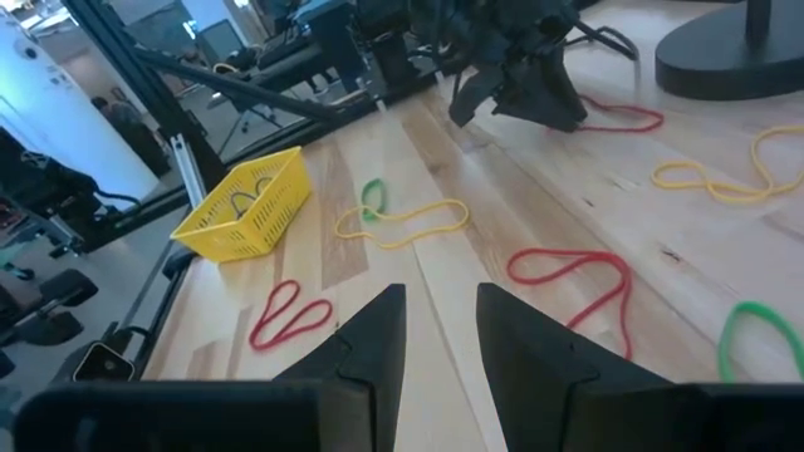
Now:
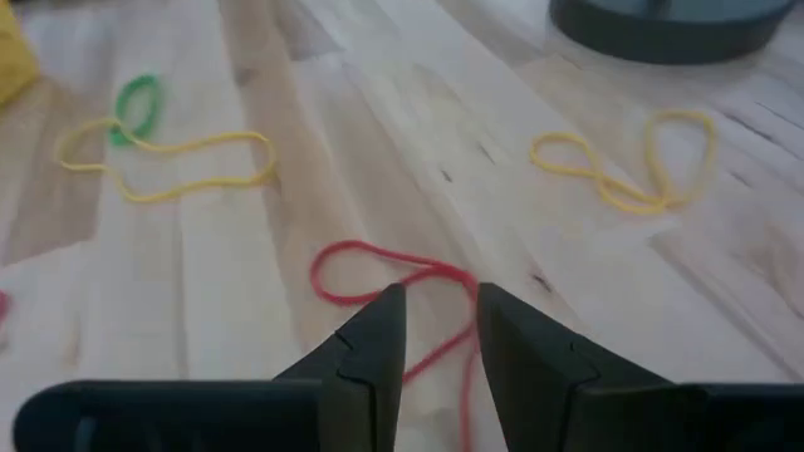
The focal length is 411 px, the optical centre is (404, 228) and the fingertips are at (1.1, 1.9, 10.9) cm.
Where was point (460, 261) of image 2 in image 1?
[608, 250]
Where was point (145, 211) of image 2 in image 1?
[394, 252]
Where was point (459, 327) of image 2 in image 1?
[614, 286]
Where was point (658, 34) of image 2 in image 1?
[756, 77]
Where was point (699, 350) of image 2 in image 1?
out of view
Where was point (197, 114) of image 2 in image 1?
[412, 195]
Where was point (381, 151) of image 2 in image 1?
[539, 196]
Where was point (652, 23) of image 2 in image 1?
[749, 70]
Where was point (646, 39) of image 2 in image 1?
[744, 83]
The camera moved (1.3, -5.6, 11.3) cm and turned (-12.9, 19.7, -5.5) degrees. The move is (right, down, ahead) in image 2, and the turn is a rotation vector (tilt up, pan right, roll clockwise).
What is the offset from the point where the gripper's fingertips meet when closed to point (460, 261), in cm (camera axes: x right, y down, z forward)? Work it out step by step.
Same point in image 1: (608, 250)
Lens distortion: small
Corrected for the turn = (608, 250) rotated by (12.9, -19.7, 5.5) degrees = (455, 170)
Disparity in y = 170 − 261 = -91 px
Pixels from centre = 170 − 228 = -58 px
Depth = (focal length × move down − pixels from centre × move ahead) / disparity = (411 × (-5.6) − (-58) × 11.3) / (-91) = (-2301.6 − (-655.4)) / (-91) = -1646.2 / (-91) = 18.1 cm
Right of the camera = (x − centre x) × depth / focal length = (460 − 404) × 18.1 / 411 = 2.5 cm
Down from the camera = (y − centre y) × depth / focal length = (261 − 228) × 18.1 / 411 = 1.5 cm
Offset = (right, down, depth) − fingertips = (2.5, 1.5, 18.1) − (1.1, 1.9, 10.9) = (1.4, -0.4, 7.2) cm
Between the fingers? no
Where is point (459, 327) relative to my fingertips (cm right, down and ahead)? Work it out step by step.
Same point in image 1: (614, 286)
Lens distortion: small
Corrected for the turn = (614, 286) rotated by (12.9, -19.7, 5.5) degrees = (454, 202)
Disparity in y = 202 − 327 = -125 px
Pixels from centre = 202 − 228 = -26 px
Depth = (focal length × move down − pixels from centre × move ahead) / disparity = (411 × (-5.6) − (-26) × 11.3) / (-125) = (-2301.6 − (-293.8)) / (-125) = -2007.8 / (-125) = 16.1 cm
Right of the camera = (x − centre x) × depth / focal length = (459 − 404) × 16.1 / 411 = 2.2 cm
Down from the camera = (y − centre y) × depth / focal length = (327 − 228) × 16.1 / 411 = 3.9 cm
Offset = (right, down, depth) − fingertips = (2.2, 3.9, 16.1) − (1.1, 1.9, 10.9) = (1.1, 2.0, 5.2) cm
Between the fingers? no
